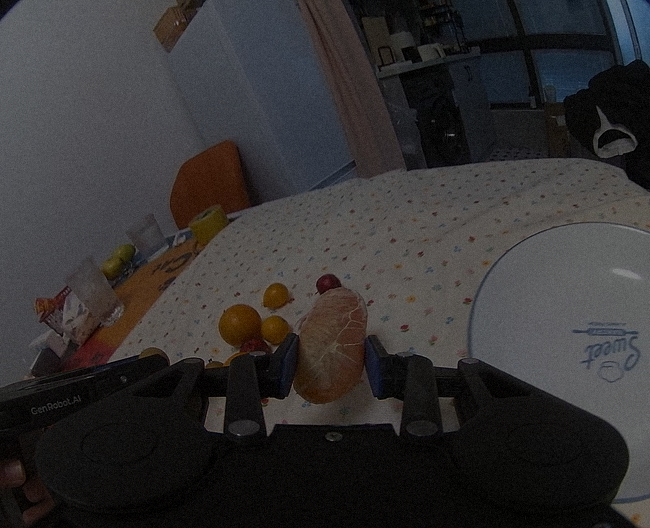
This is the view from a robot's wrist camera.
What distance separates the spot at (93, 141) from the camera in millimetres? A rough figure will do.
Approx. 916 millimetres
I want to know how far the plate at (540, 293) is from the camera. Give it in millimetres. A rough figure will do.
Approx. 182 millimetres
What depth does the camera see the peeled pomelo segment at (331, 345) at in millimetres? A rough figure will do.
Approx. 130 millimetres
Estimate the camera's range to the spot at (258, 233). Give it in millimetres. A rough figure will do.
Approx. 500 millimetres
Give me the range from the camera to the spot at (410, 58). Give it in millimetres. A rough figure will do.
Approx. 1585 millimetres
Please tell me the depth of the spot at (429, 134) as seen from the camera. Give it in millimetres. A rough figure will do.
Approx. 1530 millimetres
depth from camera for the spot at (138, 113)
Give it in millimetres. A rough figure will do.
Approx. 1031 millimetres
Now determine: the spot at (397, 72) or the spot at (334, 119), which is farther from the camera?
The spot at (397, 72)
